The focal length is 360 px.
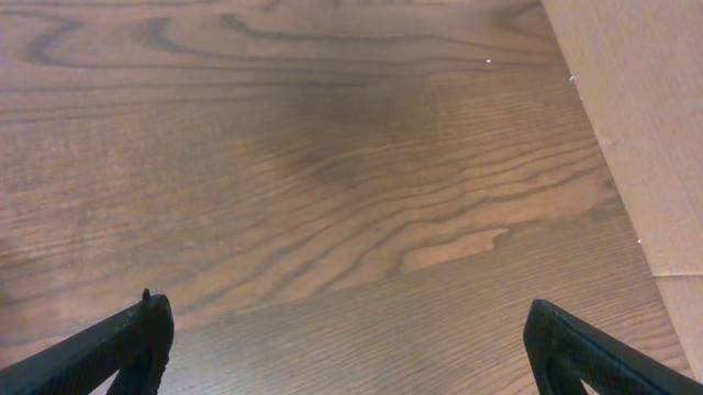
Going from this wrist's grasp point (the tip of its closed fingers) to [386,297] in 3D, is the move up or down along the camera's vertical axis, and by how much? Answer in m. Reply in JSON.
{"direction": "down", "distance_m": 0.056}

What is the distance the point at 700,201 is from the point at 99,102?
55.8 cm

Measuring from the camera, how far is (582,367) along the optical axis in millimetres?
73

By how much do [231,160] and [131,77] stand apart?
0.390ft

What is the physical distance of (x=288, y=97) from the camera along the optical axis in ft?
1.135

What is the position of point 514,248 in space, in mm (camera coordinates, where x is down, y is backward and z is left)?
(53, -356, -167)

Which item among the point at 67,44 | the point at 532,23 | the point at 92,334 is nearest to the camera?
the point at 92,334

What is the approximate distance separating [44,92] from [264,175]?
0.197 metres

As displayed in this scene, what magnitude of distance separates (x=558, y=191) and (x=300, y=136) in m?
0.281

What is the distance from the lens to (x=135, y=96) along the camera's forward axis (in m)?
0.317

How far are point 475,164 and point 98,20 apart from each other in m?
0.388

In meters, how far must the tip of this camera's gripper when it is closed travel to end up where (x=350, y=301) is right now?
0.224

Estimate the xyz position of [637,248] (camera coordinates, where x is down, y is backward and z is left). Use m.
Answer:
(0.058, -0.387, -0.318)

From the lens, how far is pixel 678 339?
0.369 metres

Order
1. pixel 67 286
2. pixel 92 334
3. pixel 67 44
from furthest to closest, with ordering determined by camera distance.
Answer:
pixel 67 44 → pixel 67 286 → pixel 92 334

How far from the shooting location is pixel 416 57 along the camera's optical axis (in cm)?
38.8

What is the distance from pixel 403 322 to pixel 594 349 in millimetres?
259

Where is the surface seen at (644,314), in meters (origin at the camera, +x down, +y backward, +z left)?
(0.124, -0.368, -0.309)

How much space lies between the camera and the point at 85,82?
310mm

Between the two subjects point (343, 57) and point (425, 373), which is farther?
point (343, 57)

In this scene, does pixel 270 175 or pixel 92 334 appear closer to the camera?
pixel 92 334

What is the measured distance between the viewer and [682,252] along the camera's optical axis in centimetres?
35.6

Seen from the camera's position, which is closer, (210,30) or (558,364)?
(558,364)

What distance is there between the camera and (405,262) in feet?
1.081

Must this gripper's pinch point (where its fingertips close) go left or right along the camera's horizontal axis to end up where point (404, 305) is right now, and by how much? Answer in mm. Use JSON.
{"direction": "right", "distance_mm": 51}

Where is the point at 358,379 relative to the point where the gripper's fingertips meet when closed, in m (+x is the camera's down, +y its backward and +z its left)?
(0.118, -0.202, -0.009)

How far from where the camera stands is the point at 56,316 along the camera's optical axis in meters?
0.265
